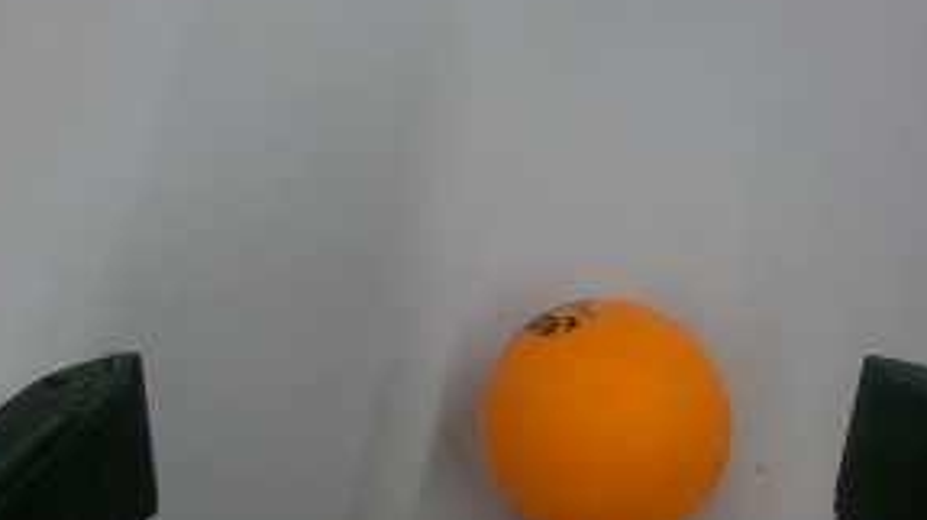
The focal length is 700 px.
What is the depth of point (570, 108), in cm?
15.6
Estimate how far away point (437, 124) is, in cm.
15.9
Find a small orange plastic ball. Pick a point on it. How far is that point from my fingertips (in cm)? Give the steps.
Where the fingertips would meet: pixel (492, 379), depth ≈ 11.4 cm
Small orange plastic ball: pixel (608, 421), depth ≈ 10.3 cm
Forward = object depth - fingertip depth = 10.3 - 11.4 = -1.1 cm
Right of the fingertips ≈ 1.6 cm
Down from the fingertips ≈ 0.6 cm
Distance = √(forward² + right² + down²) = √((-1.1)² + 1.6² + 0.6²) = 2.0 cm
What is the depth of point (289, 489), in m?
0.14
